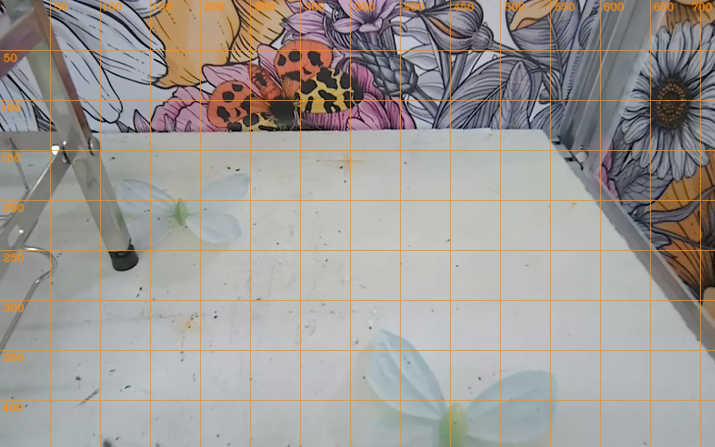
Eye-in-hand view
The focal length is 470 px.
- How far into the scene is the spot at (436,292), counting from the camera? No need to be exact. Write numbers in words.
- Three hundred seven millimetres
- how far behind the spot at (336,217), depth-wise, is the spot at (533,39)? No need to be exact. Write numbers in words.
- Ninety-three millimetres
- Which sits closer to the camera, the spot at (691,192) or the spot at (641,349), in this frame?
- The spot at (641,349)
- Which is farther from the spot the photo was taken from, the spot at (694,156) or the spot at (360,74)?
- The spot at (360,74)
